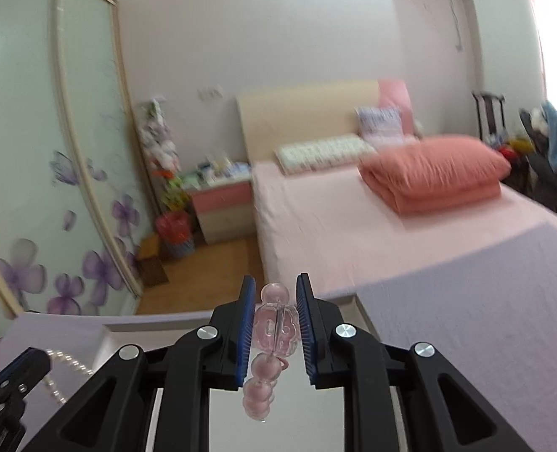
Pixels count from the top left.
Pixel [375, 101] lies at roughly 1898 millimetres from the camera.
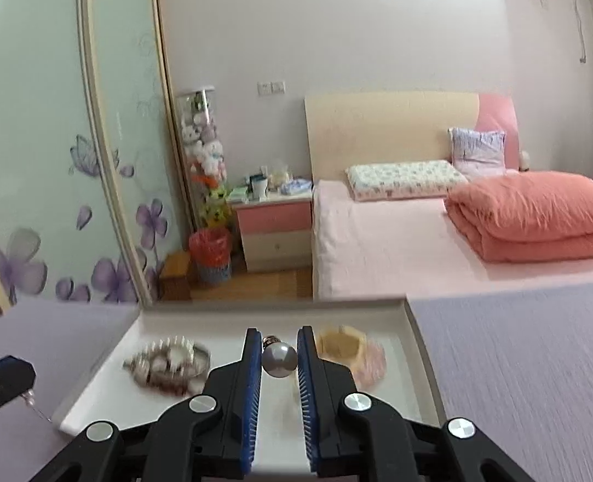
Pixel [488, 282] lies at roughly 948 millimetres from the camera.
